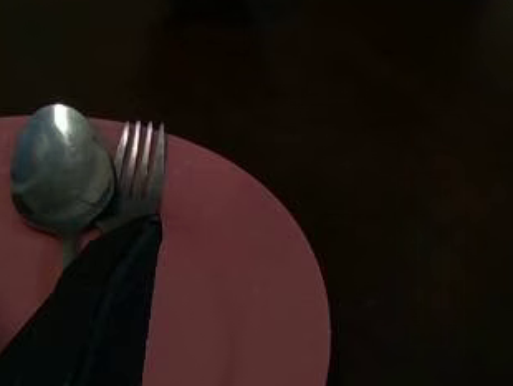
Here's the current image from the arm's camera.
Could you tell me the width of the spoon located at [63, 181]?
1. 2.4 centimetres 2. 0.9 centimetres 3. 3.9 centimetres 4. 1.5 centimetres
3

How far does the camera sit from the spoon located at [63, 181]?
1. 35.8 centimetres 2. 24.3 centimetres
2

